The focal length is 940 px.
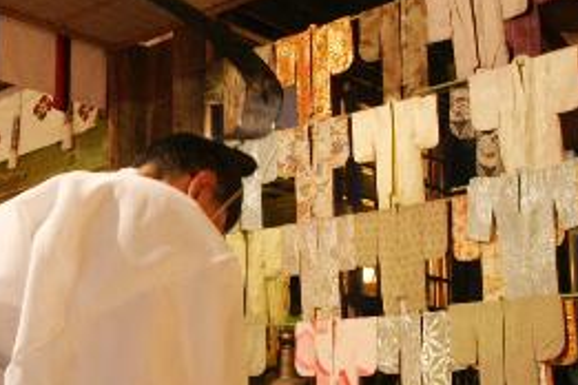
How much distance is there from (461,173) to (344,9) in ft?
8.52

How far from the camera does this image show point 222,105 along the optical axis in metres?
6.99

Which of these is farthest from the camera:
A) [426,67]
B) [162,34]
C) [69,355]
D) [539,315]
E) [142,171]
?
[162,34]

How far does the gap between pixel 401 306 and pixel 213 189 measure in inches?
128

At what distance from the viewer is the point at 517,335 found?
494cm

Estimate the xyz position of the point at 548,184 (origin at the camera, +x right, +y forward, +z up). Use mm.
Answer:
(1324, 5007, 30)

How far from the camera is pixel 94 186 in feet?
6.04

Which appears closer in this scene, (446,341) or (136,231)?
(136,231)

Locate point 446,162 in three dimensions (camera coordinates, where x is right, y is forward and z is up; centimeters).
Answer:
(108, 669, 20)

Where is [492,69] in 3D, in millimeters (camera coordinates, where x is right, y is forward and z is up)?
(1118, 5431, 670)

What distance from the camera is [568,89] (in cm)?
511

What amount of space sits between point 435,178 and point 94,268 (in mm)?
5274

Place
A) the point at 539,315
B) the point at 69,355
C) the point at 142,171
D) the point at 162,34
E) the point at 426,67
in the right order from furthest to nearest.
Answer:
the point at 162,34, the point at 426,67, the point at 539,315, the point at 142,171, the point at 69,355

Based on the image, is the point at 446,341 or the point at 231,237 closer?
the point at 446,341

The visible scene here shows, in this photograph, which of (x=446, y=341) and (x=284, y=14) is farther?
(x=284, y=14)

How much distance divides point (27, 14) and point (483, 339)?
4.39 m

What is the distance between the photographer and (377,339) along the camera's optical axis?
552 centimetres

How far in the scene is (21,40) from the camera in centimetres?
756

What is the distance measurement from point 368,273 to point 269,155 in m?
2.37

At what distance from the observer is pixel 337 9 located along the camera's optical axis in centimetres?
894

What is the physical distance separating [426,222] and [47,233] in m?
3.95

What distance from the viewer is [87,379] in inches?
65.0

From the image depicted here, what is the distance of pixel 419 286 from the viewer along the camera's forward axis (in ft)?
17.9
